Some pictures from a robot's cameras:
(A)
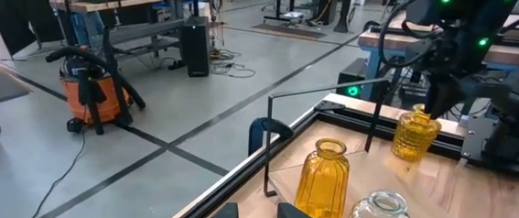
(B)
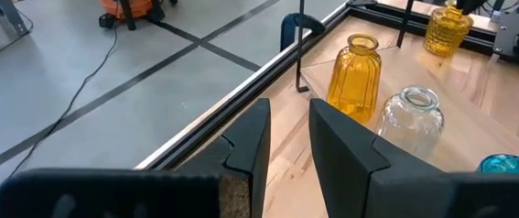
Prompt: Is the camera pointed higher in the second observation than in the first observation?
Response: no

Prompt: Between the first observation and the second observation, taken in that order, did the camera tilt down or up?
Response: down

